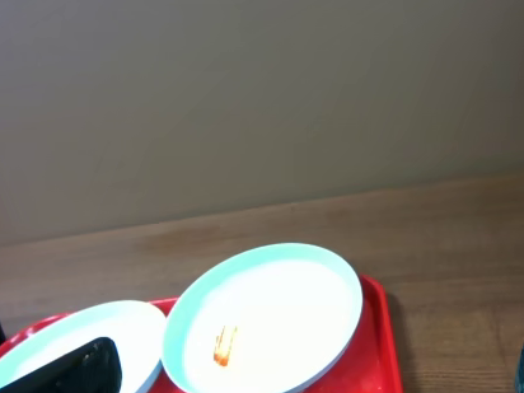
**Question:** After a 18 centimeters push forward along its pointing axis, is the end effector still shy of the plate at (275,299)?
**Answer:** yep

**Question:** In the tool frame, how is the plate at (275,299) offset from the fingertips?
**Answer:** left 45 millimeters; down 184 millimeters; forward 265 millimeters

